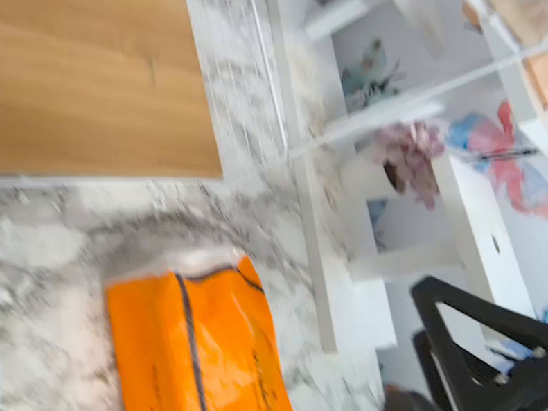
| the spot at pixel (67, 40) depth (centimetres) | 29 |
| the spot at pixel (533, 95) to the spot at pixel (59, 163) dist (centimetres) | 40 |
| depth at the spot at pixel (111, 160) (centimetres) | 31 |
